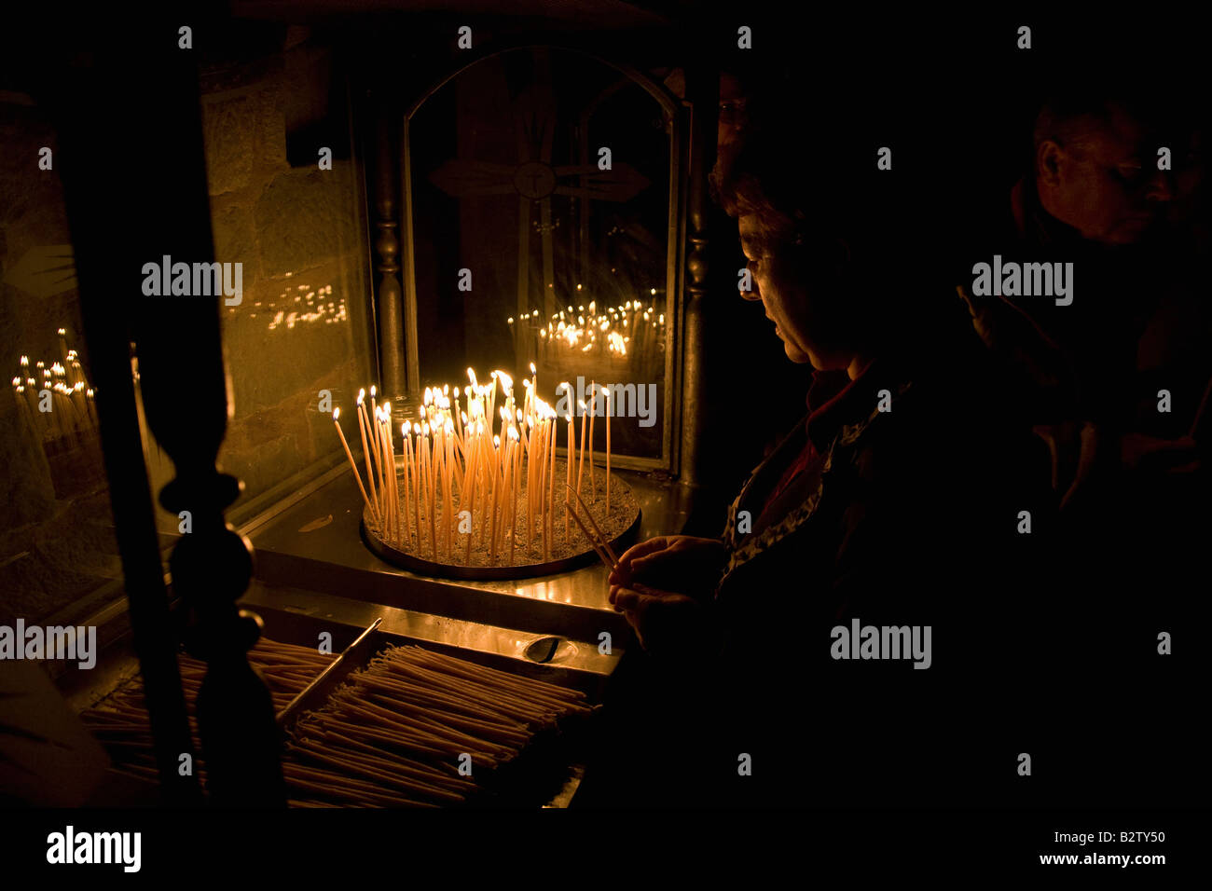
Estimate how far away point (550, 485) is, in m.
2.184
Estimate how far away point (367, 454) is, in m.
2.256
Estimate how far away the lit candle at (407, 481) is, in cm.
220.7
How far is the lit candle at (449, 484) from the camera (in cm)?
225.2
